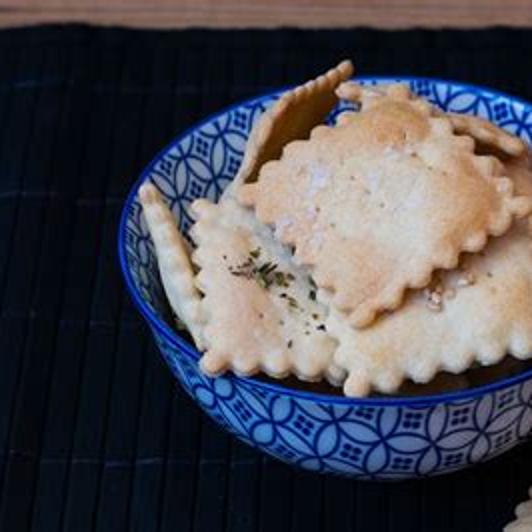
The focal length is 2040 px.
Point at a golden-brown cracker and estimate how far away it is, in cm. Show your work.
Location: (383, 201)
Edges: (259, 217), (531, 199)
Apparent size = sqrt((531 - 259)**2 + (217 - 199)**2) = 273 px
Real size ~ 7.7 cm
Distance = focal length * real size / apparent size = 2040 * 7.7 / 273 = 57.5 cm
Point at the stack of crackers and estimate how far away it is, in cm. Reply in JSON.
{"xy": [377, 247], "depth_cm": 57.1}
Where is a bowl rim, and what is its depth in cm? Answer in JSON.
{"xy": [391, 399], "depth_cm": 55.6}
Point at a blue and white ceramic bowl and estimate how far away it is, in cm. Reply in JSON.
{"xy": [395, 419], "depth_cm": 56.2}
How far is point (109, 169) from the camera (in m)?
0.72
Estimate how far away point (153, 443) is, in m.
0.63
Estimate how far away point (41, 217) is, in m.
0.70
